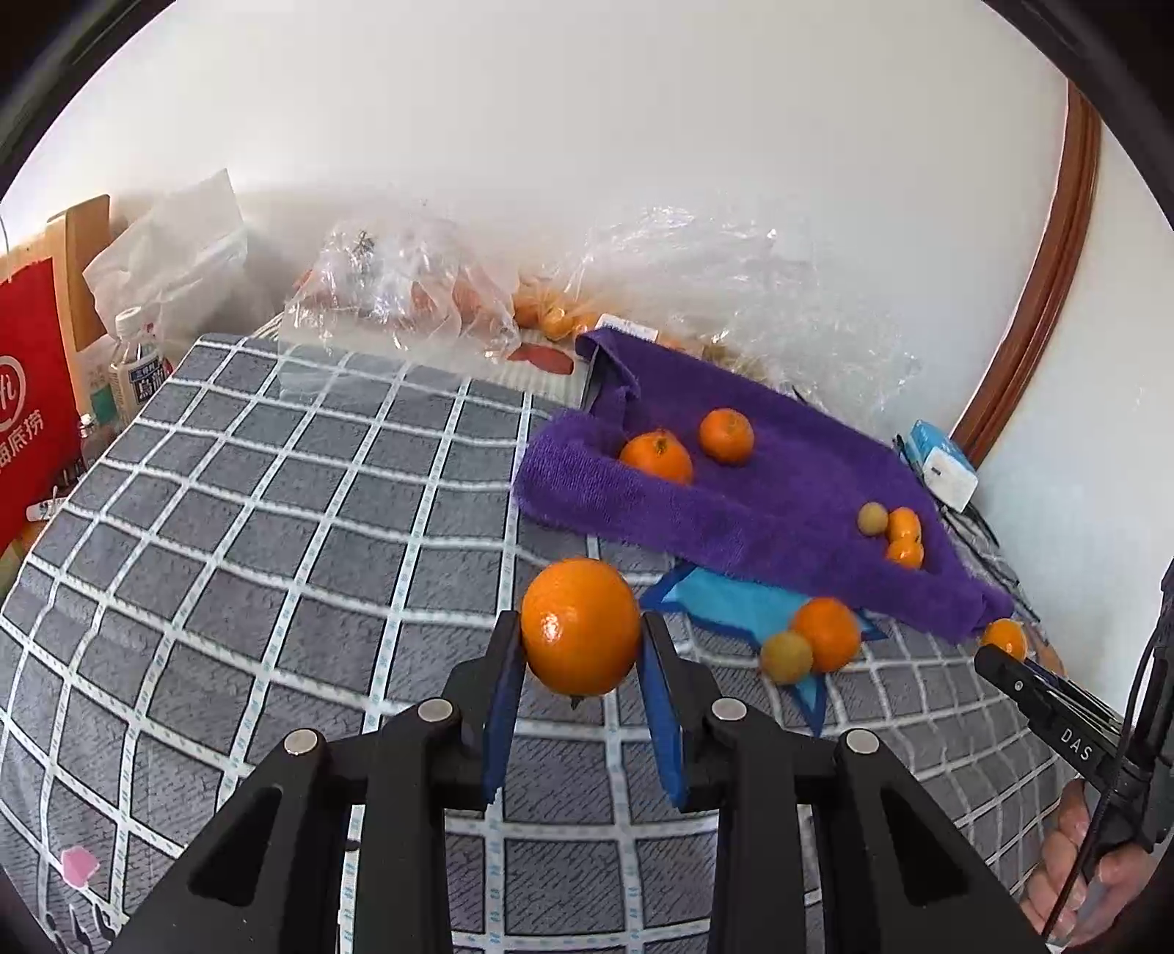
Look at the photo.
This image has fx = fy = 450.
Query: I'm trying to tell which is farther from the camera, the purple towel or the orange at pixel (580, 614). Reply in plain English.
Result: The purple towel is further.
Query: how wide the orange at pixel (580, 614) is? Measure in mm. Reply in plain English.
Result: Roughly 29mm.
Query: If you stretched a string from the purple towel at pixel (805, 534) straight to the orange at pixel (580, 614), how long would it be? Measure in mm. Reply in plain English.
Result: 167mm
